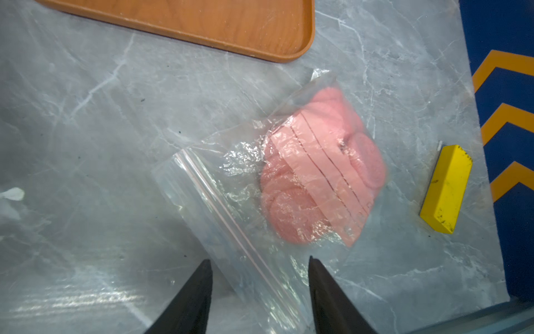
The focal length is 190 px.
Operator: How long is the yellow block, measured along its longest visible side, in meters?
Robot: I make the yellow block about 0.093 metres.
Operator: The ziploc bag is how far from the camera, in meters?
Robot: Its depth is about 0.131 metres.
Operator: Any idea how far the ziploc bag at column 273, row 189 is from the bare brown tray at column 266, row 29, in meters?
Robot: 0.136 metres
